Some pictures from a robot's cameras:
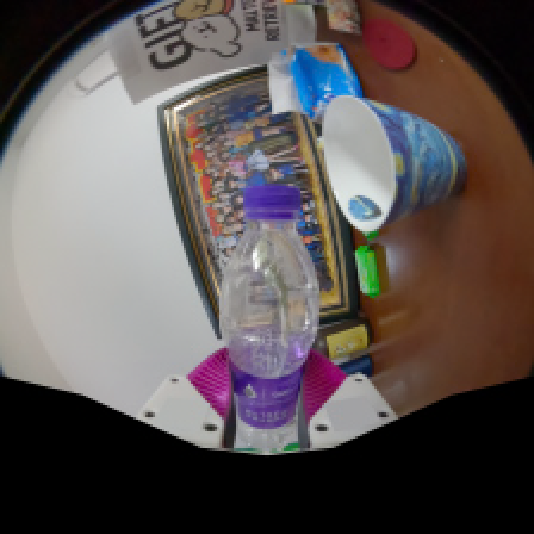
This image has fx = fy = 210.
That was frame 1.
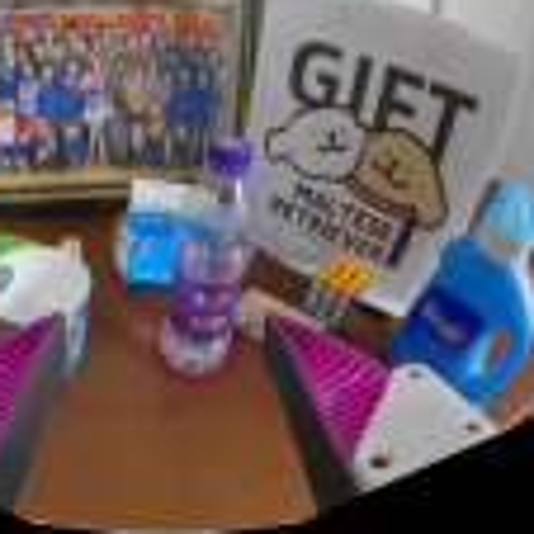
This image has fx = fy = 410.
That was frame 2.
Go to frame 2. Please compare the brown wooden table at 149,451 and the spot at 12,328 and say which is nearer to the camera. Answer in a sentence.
When the brown wooden table at 149,451 and the spot at 12,328 are compared by distance to the camera, the closer is the spot at 12,328.

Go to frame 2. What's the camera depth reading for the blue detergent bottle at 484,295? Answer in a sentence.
The camera is separated from the blue detergent bottle at 484,295 by 331 mm.

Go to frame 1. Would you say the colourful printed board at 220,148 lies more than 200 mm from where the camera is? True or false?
True.

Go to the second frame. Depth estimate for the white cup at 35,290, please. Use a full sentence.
The camera's distance to the white cup at 35,290 comes out to 335 mm.

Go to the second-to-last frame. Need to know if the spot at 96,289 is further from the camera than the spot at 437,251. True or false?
True.

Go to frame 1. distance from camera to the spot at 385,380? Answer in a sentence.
The camera is separated from the spot at 385,380 by 334 mm.

